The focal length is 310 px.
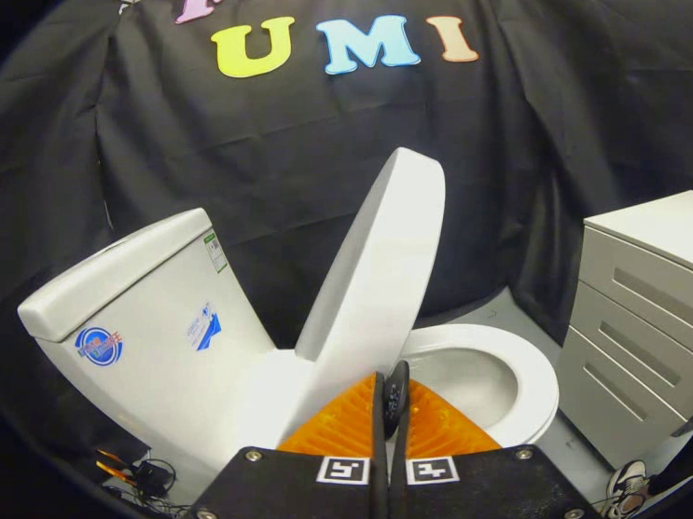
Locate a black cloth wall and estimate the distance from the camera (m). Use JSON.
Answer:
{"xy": [311, 154], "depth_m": 0.992}

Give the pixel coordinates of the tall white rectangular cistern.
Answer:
[134,312]

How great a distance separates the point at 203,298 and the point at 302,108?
0.872 meters

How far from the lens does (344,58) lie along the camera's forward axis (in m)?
0.904

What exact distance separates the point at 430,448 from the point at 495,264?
1.311 metres

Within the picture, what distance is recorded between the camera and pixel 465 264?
1.202 metres

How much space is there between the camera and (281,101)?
3.035 ft

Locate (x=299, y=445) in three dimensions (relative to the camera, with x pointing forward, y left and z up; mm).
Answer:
(86, 19, -73)

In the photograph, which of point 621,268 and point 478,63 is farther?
point 478,63

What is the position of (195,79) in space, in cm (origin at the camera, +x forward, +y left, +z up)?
(84.6, 60.2, 74.3)

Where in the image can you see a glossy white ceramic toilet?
(181, 368)

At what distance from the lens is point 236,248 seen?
3.460 ft

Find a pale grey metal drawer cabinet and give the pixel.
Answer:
(661,321)

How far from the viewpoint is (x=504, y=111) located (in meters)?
1.006

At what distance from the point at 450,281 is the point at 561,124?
89.4 centimetres

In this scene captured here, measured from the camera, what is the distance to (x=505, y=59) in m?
0.923

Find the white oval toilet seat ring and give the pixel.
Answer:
[526, 377]

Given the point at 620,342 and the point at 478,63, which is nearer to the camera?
the point at 620,342

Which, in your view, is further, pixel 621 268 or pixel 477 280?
pixel 477 280

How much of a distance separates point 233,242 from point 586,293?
3.469 ft

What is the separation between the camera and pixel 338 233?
42.79 inches

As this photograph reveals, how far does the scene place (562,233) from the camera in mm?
1021
